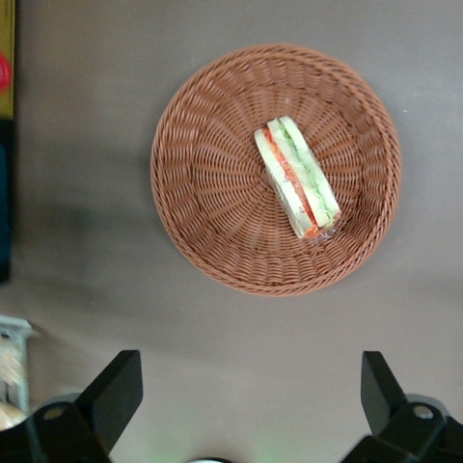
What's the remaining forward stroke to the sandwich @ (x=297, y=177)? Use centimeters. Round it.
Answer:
25
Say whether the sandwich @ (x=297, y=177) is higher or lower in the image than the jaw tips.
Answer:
higher
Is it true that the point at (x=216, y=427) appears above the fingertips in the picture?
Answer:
no
